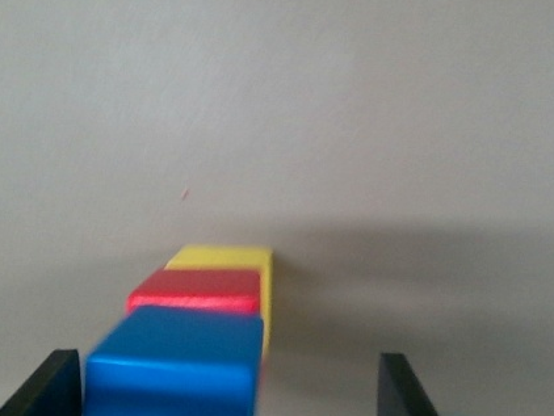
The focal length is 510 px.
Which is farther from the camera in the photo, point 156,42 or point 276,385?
point 276,385

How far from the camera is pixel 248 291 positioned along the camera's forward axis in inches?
7.72

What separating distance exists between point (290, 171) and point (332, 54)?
67mm

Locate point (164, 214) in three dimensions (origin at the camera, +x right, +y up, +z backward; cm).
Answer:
(-6.3, -0.3, -28.4)

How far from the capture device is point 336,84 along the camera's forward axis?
274mm

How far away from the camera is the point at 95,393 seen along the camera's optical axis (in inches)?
5.69

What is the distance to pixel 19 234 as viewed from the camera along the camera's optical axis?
11.29 inches

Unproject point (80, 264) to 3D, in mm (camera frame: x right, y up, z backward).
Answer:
(-112, -32, -288)

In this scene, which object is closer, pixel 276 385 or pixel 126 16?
pixel 126 16

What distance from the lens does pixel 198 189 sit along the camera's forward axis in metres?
0.282

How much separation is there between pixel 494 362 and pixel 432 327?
4.0 cm

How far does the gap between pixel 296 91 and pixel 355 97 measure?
3.2cm

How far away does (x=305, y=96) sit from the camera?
0.275 metres

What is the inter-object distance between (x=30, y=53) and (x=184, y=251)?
14.0cm

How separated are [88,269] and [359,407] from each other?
0.172 meters

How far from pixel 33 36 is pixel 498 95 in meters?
0.257

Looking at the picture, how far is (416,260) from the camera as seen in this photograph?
0.932 feet

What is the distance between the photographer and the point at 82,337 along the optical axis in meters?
0.293

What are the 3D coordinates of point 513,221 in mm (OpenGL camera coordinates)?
(130, -7, -280)

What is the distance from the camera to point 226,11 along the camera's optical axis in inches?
10.64
